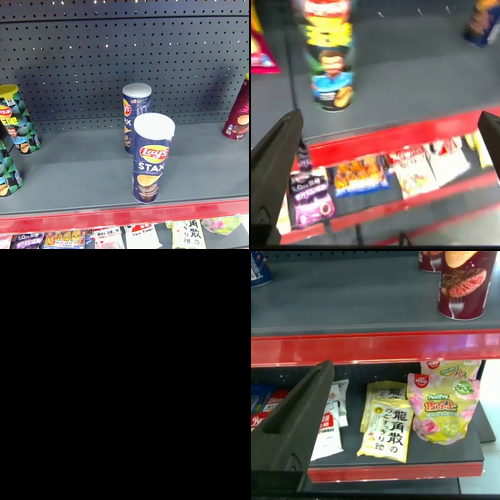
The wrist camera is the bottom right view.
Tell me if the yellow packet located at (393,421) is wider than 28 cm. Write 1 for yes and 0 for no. 0
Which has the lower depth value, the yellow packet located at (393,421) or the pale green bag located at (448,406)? the pale green bag
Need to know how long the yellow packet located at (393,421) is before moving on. 6.8 in
